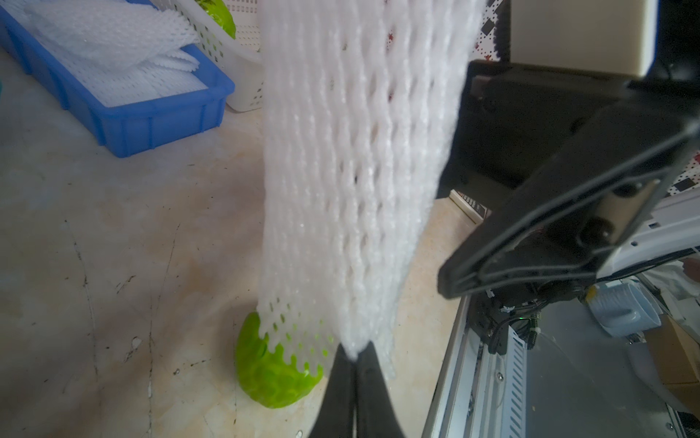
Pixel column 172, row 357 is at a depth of 18.6 cm.
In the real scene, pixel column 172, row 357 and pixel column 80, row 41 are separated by 24.8 cm, point to point.
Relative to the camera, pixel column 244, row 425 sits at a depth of 18.7 cm.
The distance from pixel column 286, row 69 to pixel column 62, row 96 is 29.9 cm.
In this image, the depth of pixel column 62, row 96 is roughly 22.2 cm.
